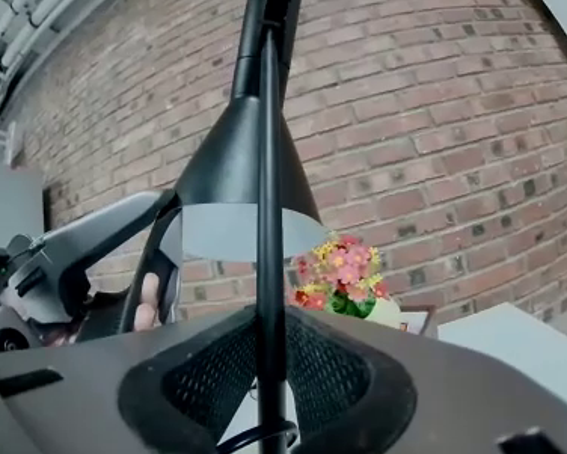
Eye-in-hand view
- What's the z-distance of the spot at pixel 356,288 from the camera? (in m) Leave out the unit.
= 0.311
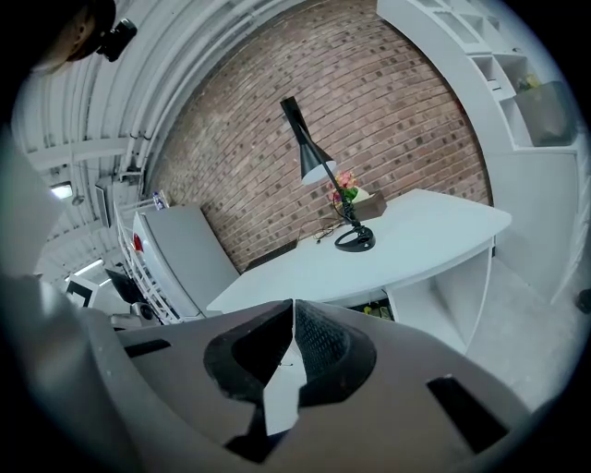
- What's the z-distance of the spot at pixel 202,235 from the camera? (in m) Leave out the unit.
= 1.068
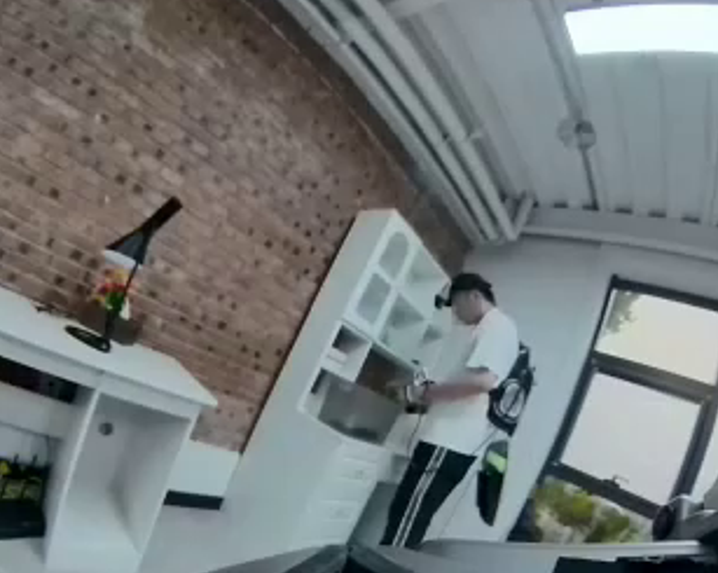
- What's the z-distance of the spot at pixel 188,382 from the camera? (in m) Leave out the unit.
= 1.095
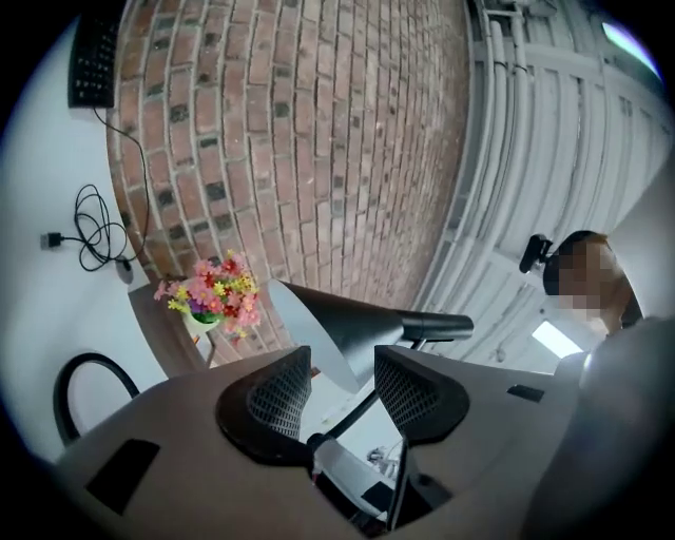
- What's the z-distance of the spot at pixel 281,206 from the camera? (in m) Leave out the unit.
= 0.405
